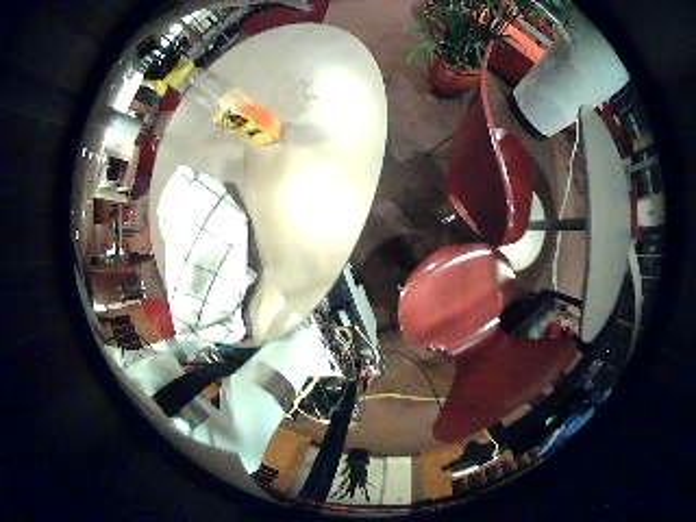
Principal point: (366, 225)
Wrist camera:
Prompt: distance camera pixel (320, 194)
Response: Approx. 217 mm.

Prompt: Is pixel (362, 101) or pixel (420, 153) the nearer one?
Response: Pixel (362, 101).

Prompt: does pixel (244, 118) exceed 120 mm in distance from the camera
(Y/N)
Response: Y.

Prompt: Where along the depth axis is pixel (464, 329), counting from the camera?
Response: Approx. 527 mm.

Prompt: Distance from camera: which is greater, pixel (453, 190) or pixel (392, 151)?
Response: Pixel (392, 151).

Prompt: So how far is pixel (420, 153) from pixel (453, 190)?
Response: Approx. 638 mm.

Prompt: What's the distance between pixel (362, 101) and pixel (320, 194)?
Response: Approx. 159 mm.

